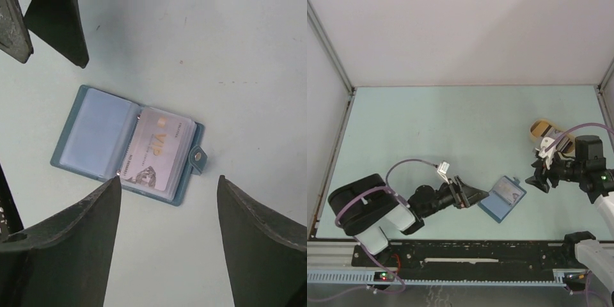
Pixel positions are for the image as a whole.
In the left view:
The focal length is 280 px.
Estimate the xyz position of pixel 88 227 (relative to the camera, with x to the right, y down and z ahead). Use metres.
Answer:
(-0.021, 0.024, 0.091)

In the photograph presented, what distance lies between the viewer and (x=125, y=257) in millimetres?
312

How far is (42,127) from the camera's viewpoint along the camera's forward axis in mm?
336

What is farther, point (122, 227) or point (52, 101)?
point (52, 101)

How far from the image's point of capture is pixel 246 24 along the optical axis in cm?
36.1

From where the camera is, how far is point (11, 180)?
1.069ft

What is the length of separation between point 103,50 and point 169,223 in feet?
0.749

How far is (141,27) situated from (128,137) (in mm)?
151

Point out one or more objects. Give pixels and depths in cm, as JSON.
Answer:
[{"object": "card holder", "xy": [90, 137], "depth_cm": 32.2}]

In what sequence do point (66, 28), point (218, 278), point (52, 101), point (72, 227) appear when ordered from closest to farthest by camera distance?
point (72, 227) → point (66, 28) → point (218, 278) → point (52, 101)

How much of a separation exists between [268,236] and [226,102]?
289 mm

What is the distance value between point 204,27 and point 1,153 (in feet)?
0.976

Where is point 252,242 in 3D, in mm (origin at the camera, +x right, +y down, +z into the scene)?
(31, 28, 84)

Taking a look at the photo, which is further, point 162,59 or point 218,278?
point 162,59

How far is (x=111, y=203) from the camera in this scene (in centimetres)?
12.4

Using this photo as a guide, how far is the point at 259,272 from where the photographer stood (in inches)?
3.07

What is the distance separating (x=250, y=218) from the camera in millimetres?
89

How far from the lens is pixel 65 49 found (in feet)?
0.928
